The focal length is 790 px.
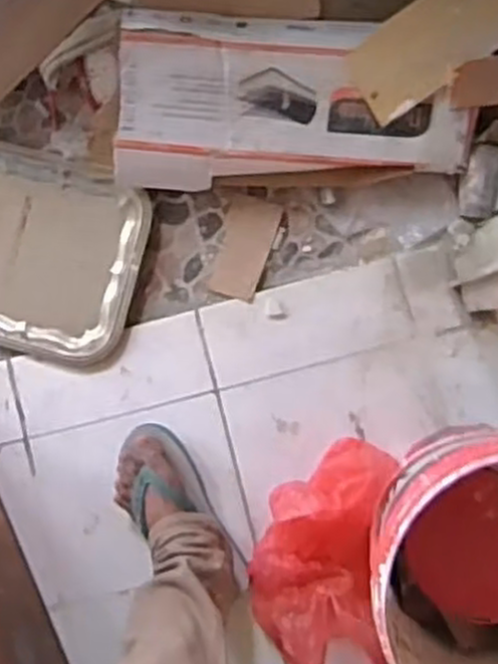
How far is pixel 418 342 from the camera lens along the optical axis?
1164 mm

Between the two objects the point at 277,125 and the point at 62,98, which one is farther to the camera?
the point at 62,98

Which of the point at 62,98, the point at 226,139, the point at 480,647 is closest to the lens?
the point at 480,647

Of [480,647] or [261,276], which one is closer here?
[480,647]

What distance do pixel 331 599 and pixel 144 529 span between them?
27.7 cm

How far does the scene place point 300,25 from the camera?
1.097 meters

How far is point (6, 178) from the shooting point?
4.037 feet

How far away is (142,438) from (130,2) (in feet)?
2.070

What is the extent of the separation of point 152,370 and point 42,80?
48.0cm

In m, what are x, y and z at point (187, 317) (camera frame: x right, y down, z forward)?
(-0.094, -0.023, 1.194)

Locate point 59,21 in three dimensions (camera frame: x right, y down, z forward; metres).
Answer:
(-0.282, -0.462, 1.138)

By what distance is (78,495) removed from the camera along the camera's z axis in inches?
47.75

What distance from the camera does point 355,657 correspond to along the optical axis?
3.818ft

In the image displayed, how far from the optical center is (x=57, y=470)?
4.002 ft

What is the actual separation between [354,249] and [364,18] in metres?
0.331

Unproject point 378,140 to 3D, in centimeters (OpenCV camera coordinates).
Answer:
(18.4, -27.6, 112.1)

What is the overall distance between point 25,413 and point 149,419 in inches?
7.69

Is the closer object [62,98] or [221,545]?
[221,545]

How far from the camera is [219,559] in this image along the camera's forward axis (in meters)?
1.094

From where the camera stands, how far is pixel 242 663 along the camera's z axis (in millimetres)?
1181

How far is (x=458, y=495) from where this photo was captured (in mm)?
1018

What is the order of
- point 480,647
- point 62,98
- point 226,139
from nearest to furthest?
1. point 480,647
2. point 226,139
3. point 62,98

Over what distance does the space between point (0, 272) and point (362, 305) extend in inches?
22.55
